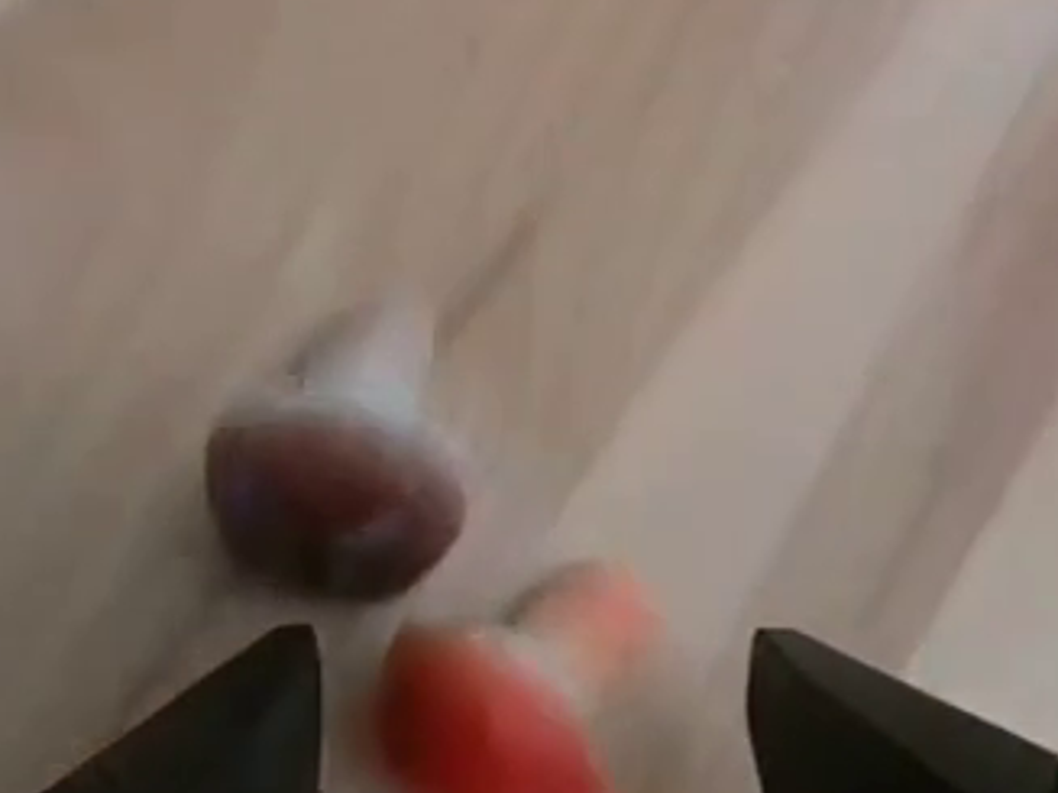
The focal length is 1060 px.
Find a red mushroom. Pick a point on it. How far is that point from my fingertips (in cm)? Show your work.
Where the fingertips would meet: pixel (545, 678), depth: about 10.9 cm
Red mushroom: pixel (493, 687), depth: about 9.5 cm
Ahead = object depth - fingertip depth = 9.5 - 10.9 = -1.4 cm
Right of the fingertips: about -0.6 cm
Down from the fingertips: about -0.1 cm
Distance = sqrt(ahead^2 + right^2 + down^2) = sqrt((-1.4)^2 + (-0.6)^2 + (-0.1)^2) = 1.5 cm
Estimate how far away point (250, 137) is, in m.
0.129
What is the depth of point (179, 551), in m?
0.118
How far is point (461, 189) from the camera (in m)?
0.132
